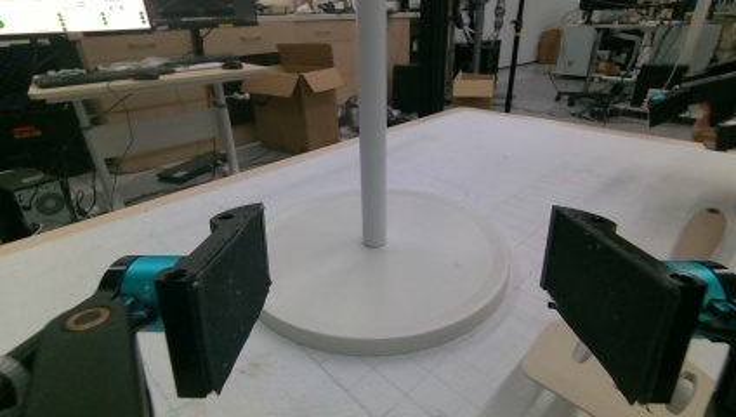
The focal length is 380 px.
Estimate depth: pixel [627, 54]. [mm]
3654mm
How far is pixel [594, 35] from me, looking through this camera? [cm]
374.6cm
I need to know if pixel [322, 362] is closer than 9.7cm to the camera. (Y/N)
N
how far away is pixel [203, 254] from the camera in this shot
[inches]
2.9in
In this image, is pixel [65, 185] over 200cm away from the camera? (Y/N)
N
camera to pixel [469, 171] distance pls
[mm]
463mm
